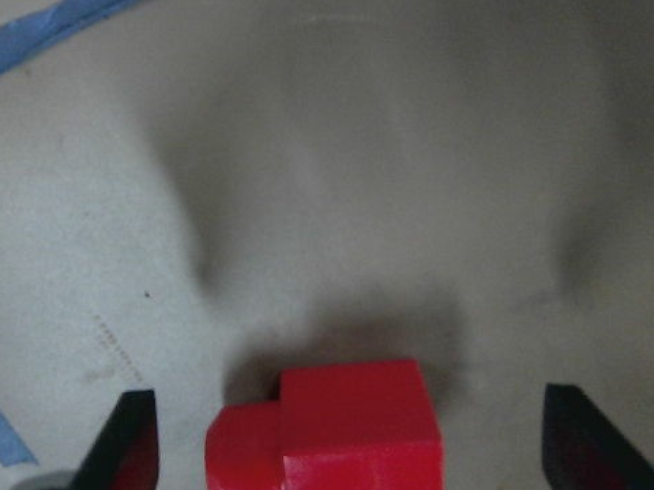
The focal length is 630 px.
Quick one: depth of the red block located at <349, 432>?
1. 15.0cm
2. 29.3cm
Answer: 1
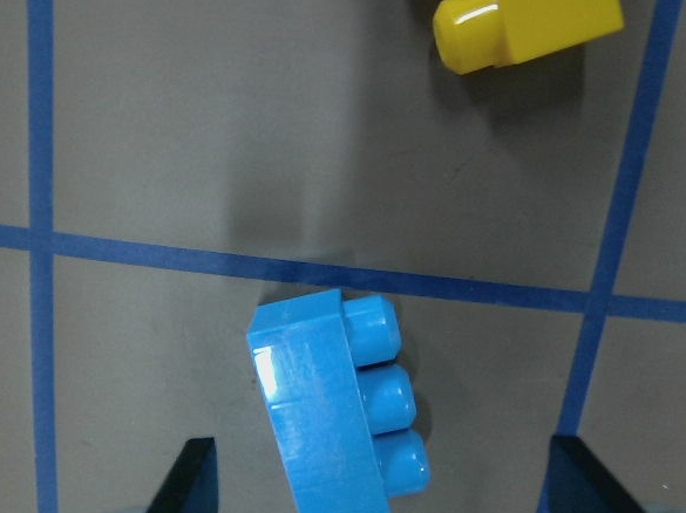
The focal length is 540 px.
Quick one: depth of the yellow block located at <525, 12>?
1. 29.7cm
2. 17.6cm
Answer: 2
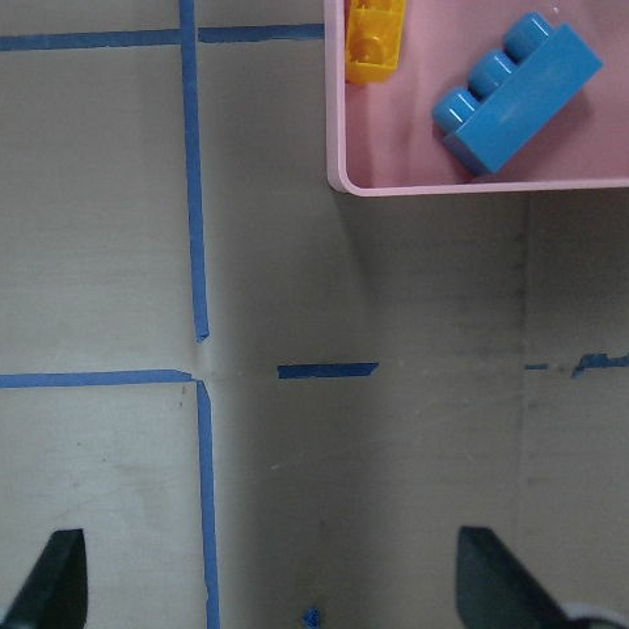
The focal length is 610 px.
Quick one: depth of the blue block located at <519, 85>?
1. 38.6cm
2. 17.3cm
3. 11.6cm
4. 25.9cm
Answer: 1
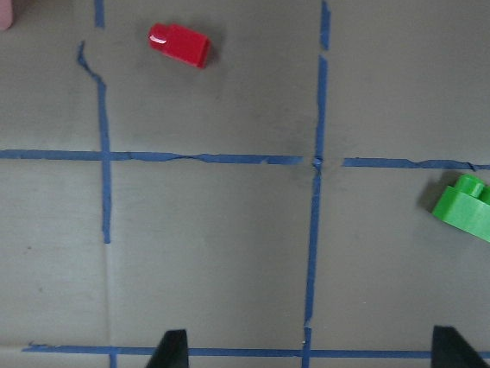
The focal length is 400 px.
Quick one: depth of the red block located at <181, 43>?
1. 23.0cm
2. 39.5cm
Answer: 2
